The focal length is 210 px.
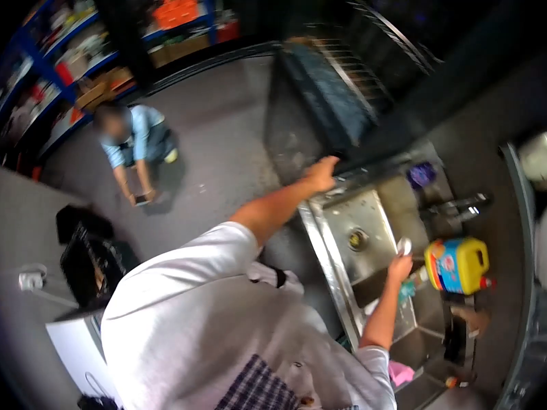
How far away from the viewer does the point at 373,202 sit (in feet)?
3.21

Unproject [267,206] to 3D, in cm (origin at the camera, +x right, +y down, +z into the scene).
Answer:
(-1.1, 0.3, 37.5)

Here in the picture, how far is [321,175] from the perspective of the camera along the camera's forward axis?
54.6 centimetres

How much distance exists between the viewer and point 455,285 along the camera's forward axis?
0.50 meters

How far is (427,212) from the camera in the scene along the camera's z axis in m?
0.70

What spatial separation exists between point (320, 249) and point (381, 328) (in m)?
0.32

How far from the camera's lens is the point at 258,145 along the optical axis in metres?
1.61

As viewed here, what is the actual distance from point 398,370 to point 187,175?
1.67m

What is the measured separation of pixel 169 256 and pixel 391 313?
1.704 ft

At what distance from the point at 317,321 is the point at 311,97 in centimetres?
65.0

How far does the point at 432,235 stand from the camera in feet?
2.26

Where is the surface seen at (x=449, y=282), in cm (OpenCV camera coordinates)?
(64.4, 28.5, 53.4)

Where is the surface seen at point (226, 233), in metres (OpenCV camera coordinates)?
(-0.066, 0.040, 0.291)

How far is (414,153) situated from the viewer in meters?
0.69

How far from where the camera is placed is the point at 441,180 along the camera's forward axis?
0.62 m

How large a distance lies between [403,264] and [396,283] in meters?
0.07

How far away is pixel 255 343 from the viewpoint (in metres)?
0.19

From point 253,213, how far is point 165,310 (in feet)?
0.79
